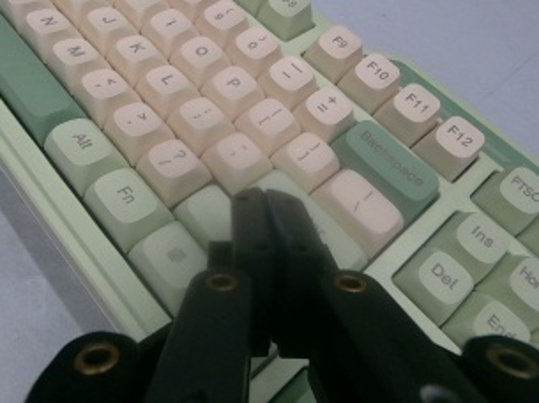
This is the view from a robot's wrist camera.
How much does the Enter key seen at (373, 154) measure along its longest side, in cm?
3.5 centimeters.
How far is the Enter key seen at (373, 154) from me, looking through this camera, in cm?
12.7 centimeters.
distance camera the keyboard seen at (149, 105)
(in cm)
13.4 centimeters.
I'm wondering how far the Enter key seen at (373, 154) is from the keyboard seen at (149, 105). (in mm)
78 millimeters.
